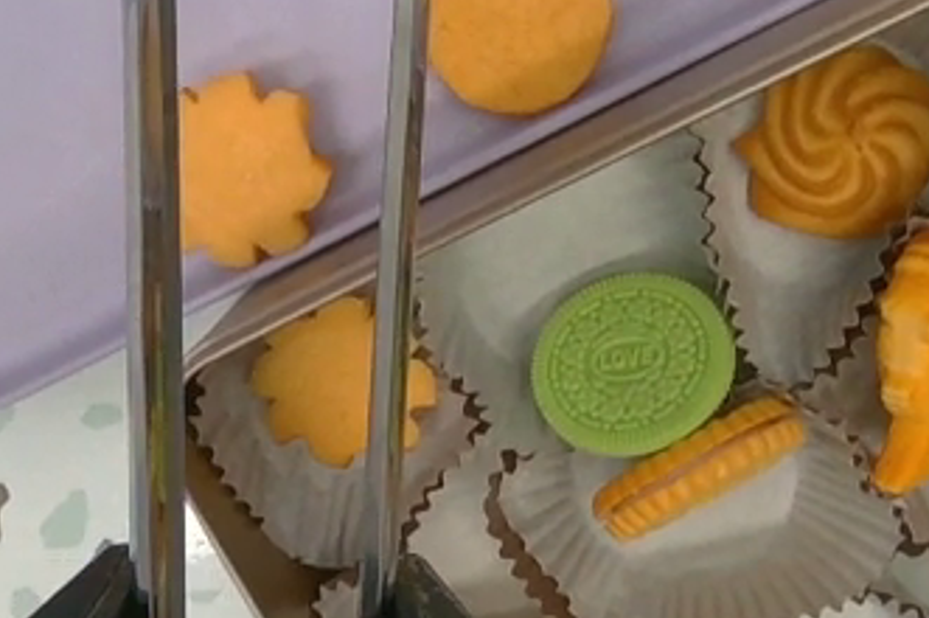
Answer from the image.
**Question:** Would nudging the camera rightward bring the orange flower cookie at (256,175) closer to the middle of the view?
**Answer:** no

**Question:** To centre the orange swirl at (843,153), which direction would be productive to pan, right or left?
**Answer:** right

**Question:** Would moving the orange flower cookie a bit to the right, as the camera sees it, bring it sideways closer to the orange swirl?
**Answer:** yes

